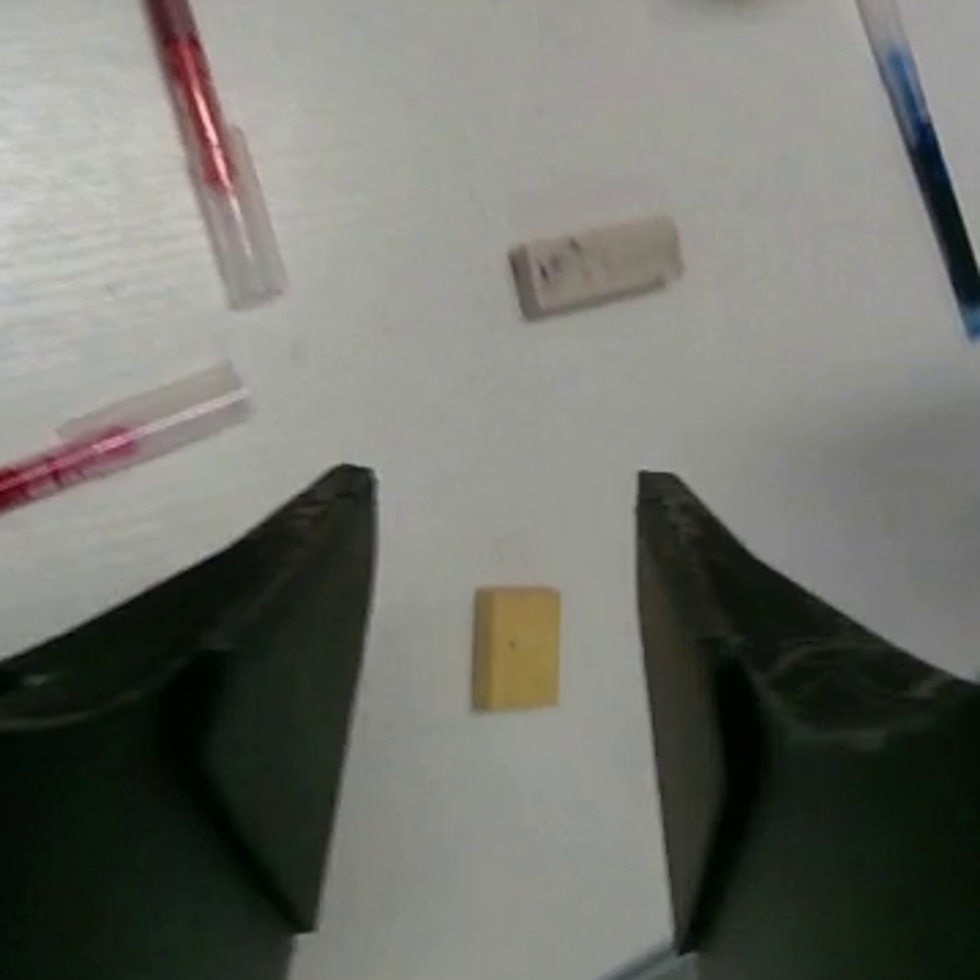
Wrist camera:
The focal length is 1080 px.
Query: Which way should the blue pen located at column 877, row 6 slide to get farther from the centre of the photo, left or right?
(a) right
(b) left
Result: (a) right
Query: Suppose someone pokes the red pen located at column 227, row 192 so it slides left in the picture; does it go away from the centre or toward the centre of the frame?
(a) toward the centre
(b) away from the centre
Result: (b) away from the centre
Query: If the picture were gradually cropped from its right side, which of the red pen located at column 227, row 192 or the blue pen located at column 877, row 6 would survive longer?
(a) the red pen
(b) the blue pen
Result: (a) the red pen
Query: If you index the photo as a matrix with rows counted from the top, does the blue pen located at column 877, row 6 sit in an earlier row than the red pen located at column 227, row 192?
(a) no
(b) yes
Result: (b) yes
